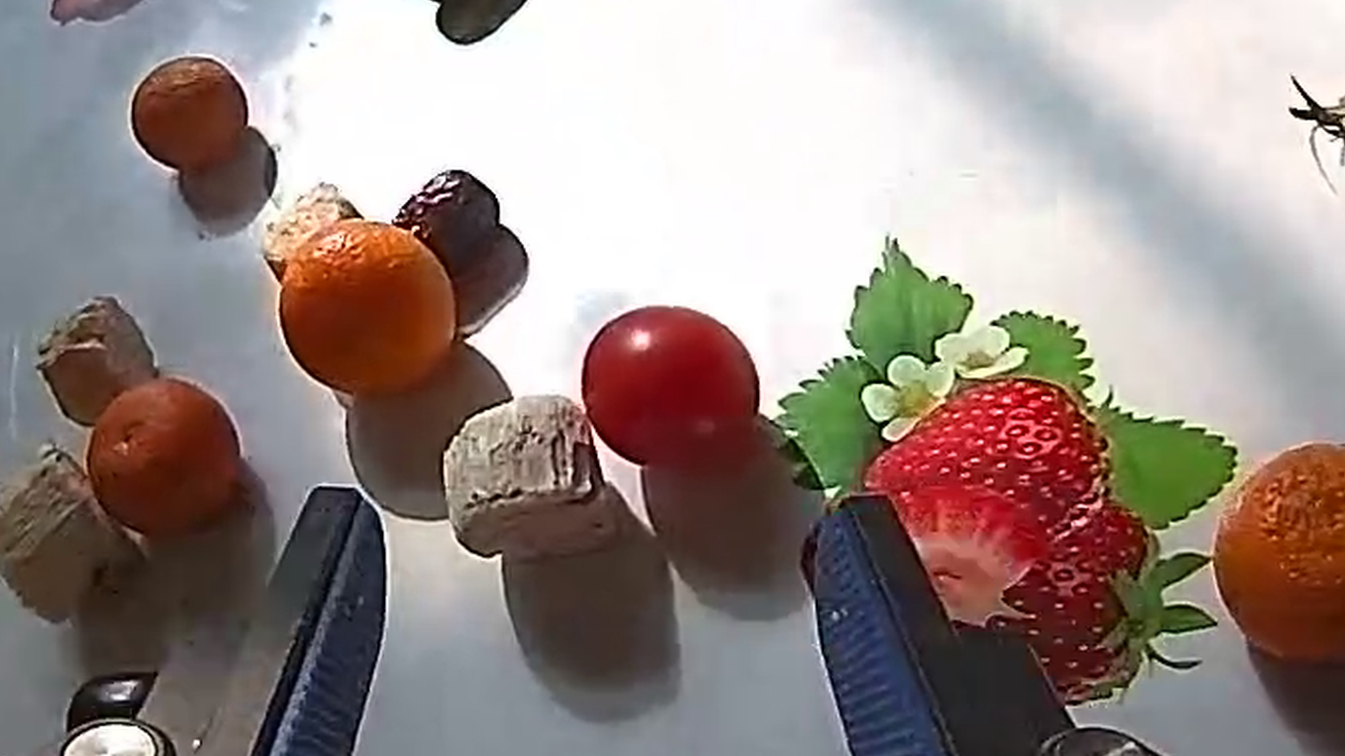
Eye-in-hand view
Input: Is the beige block located at 522,469 over 0.4 in wide? Answer yes or no.
Output: yes
Input: Would the cherry tomato located at 668,389 turn out narrow enough for fingers spreading to 2 in? Answer yes or no.
Output: yes
